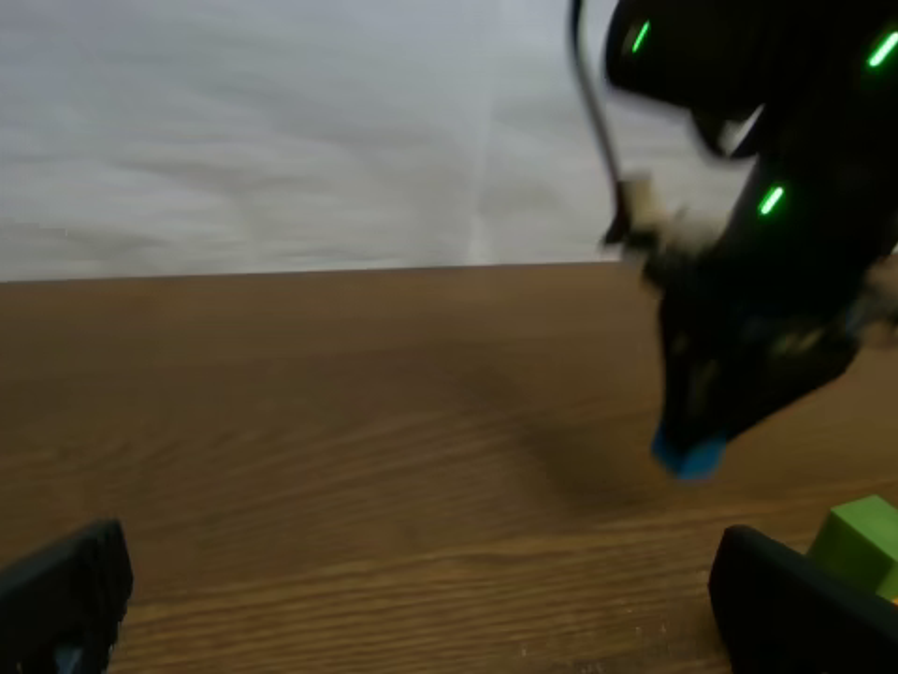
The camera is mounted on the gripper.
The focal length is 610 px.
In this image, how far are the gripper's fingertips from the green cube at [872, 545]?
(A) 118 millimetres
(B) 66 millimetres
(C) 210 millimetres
(C)
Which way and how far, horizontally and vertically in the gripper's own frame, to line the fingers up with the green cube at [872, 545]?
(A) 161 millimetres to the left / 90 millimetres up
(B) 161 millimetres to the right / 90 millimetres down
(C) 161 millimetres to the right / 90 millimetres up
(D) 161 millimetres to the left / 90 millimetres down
(B)
